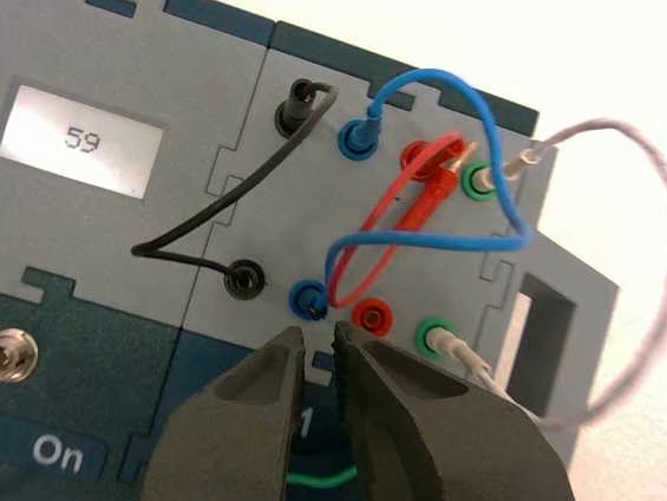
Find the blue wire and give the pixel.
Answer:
[431, 242]

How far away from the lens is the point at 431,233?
0.592 ft

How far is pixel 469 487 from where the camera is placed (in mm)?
72

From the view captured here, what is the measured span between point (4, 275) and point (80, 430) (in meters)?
0.06

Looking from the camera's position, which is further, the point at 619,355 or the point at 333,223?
the point at 619,355

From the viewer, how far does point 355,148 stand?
6.76 inches

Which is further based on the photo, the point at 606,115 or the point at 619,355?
the point at 619,355

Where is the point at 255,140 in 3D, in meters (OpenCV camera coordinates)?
(-0.027, -0.038, 0.170)

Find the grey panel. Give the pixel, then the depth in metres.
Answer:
[198,112], 0.167 metres

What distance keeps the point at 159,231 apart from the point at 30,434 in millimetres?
79

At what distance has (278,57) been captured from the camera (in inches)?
6.78

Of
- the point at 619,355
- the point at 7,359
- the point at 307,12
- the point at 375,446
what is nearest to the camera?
the point at 375,446

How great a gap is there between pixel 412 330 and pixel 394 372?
7.7cm

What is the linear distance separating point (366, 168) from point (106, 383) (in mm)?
114

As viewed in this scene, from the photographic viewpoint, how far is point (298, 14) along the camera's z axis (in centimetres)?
17.8

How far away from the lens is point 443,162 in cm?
16.8

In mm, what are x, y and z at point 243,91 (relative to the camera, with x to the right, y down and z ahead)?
(-31, -54, 170)

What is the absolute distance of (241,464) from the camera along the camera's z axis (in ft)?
0.23

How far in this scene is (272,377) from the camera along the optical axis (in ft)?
0.32
